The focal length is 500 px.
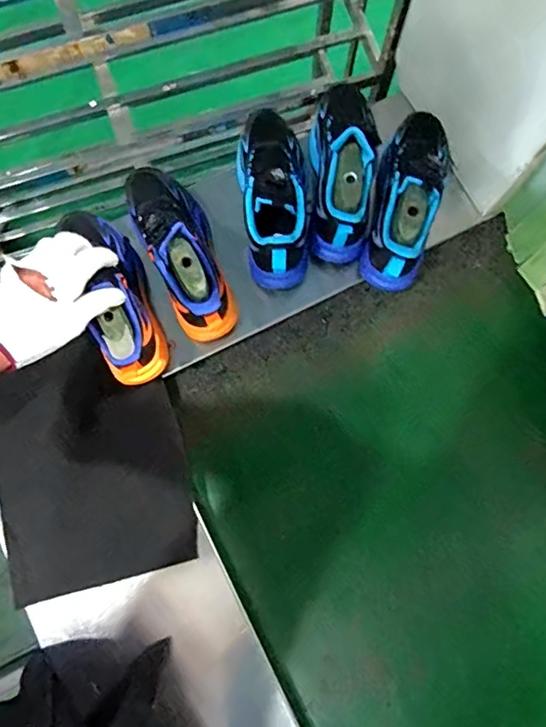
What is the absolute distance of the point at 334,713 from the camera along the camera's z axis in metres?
0.620

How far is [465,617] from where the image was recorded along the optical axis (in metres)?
0.653

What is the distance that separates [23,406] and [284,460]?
1.157 ft

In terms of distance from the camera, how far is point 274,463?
67.6cm

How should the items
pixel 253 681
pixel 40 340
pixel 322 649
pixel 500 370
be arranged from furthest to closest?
pixel 253 681
pixel 500 370
pixel 322 649
pixel 40 340

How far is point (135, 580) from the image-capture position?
0.748 m

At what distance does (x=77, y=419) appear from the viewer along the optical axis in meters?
0.653

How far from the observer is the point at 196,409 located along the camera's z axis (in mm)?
672

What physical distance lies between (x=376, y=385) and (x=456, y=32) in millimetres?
452

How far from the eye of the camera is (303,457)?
2.228 ft

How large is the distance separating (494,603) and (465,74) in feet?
2.253

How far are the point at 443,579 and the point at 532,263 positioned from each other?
1.426 feet

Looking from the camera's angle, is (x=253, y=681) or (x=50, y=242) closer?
(x=50, y=242)

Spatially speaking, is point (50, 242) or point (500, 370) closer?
point (50, 242)

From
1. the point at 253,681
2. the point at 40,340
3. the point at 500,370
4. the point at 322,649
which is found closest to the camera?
the point at 40,340

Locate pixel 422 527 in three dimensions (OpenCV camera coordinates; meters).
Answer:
(0.196, 0.216, 0.652)

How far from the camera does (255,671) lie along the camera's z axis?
0.906 m

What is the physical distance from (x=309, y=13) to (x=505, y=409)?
2.776 feet

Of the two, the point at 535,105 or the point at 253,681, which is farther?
the point at 253,681

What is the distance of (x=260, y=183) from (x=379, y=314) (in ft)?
0.806

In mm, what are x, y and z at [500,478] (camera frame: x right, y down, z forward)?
(299, 152, 654)

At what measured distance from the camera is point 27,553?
616 millimetres

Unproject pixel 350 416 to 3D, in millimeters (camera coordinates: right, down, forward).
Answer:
(108, 75, 691)
